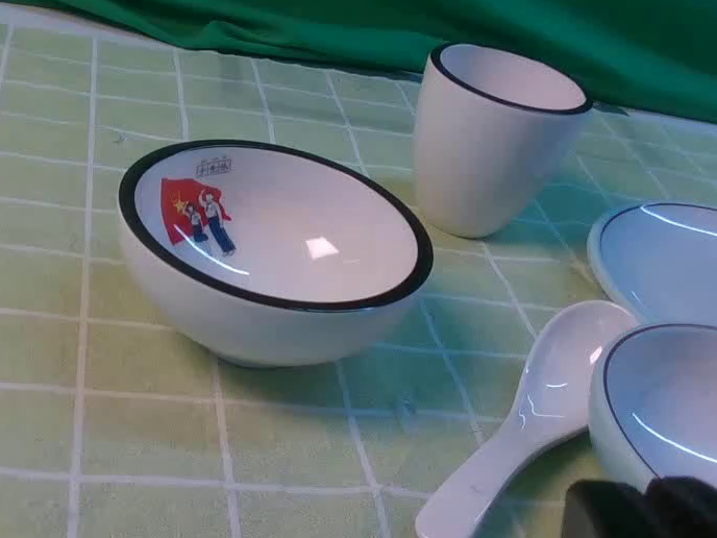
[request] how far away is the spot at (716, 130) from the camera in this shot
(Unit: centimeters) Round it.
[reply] Depth: 70 cm.
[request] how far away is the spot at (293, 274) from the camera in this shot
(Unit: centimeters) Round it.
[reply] Depth: 38 cm.
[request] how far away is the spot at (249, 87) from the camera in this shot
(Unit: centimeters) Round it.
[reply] Depth: 56 cm.
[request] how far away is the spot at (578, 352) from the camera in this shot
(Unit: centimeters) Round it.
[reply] Depth: 41 cm.
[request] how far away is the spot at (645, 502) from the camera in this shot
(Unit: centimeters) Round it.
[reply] Depth: 11 cm.
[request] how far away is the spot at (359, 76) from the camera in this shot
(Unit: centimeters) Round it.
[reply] Depth: 62 cm.
